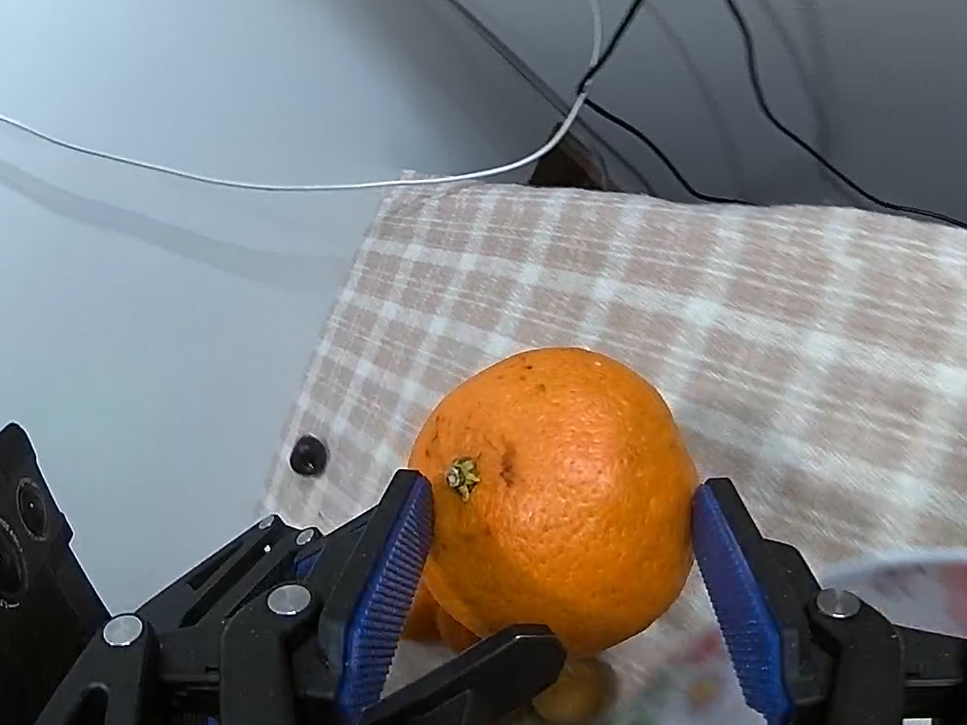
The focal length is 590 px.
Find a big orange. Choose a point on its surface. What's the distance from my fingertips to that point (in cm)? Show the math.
Where the fingertips would meet: pixel (561, 501), depth ≈ 12.9 cm
Big orange: pixel (560, 470), depth ≈ 11.1 cm
Ahead = object depth − fingertip depth = 11.1 − 12.9 = -1.8 cm
Right of the fingertips ≈ 0.0 cm
Down from the fingertips ≈ -1.1 cm
Total distance = √(ahead² + right² + down²) = √((-1.8)² + 0.0² + (-1.1)²) = 2.1 cm
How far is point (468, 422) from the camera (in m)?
0.125
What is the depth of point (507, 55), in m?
0.452
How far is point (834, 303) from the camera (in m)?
0.190
